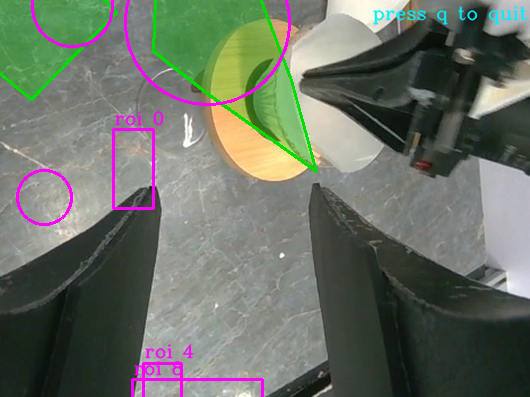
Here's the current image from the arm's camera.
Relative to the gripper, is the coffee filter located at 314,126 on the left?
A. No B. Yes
A.
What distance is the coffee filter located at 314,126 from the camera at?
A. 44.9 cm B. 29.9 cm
B.
